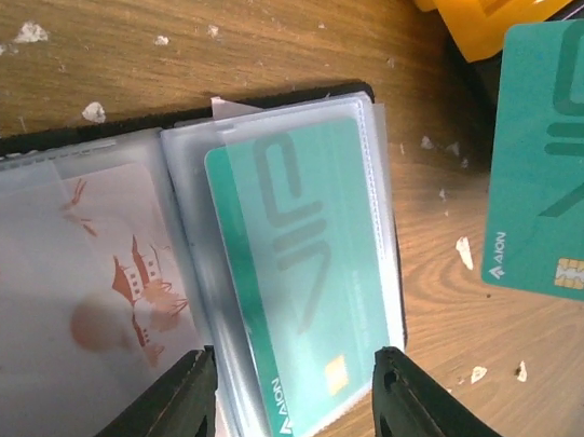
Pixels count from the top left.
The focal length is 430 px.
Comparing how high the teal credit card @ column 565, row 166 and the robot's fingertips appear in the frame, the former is higher.
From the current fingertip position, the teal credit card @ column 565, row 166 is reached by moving 3.1 inches right, 1.4 inches up and 1.8 inches forward.
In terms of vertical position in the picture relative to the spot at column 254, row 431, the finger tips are further up.
